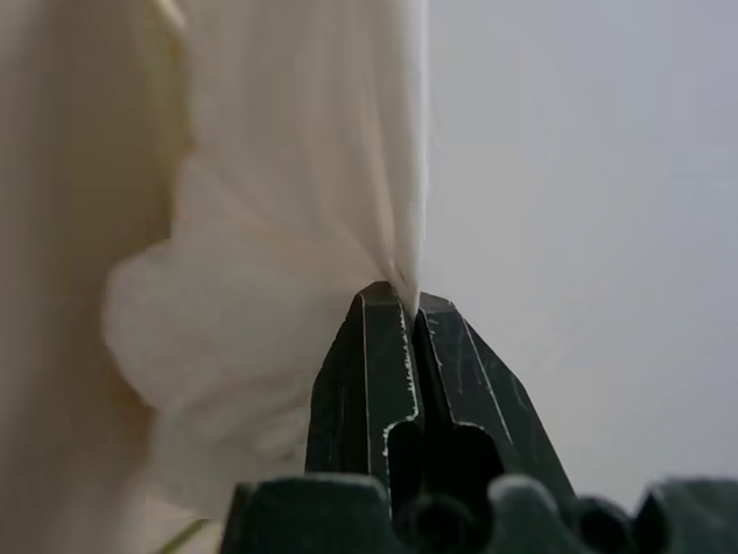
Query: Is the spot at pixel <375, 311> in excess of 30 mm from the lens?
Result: yep
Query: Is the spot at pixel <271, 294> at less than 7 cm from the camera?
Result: nope
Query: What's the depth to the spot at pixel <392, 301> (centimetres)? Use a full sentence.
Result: From where the picture was taken, the spot at pixel <392, 301> is about 7.8 cm away.
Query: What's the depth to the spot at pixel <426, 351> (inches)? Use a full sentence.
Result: The depth of the spot at pixel <426, 351> is 2.8 in.
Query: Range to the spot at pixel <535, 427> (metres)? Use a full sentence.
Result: The depth of the spot at pixel <535, 427> is 0.061 m.
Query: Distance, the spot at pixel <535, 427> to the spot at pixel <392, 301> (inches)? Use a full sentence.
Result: The distance of the spot at pixel <535, 427> from the spot at pixel <392, 301> is about 1.2 in.
